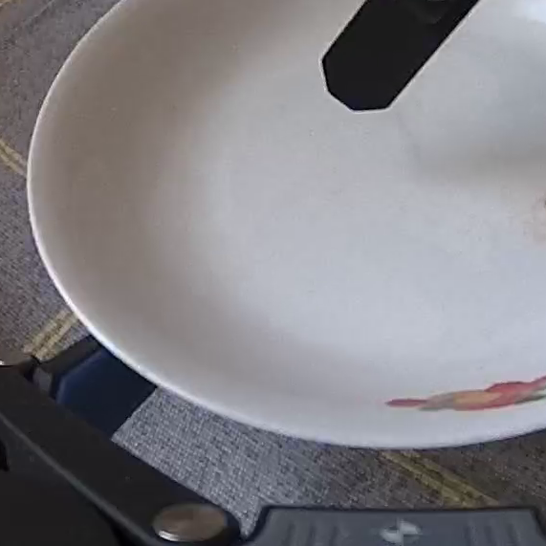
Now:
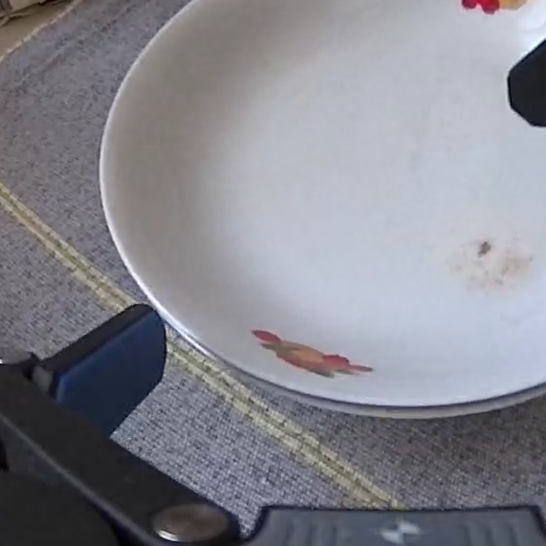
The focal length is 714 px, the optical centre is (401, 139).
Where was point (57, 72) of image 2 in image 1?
[45, 24]
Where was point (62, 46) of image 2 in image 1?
[50, 0]
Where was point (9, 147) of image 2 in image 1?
out of view
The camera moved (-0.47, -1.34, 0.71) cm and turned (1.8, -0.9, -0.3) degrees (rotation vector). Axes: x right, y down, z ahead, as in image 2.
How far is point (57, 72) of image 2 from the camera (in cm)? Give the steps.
Same point in image 1: (45, 24)
Lens distortion: too large to triangulate
Depth by eye ~ 27.9 cm
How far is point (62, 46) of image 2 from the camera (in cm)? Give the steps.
Same point in image 1: (50, 0)
Lens distortion: too large to triangulate
Depth by eye ~ 29.0 cm
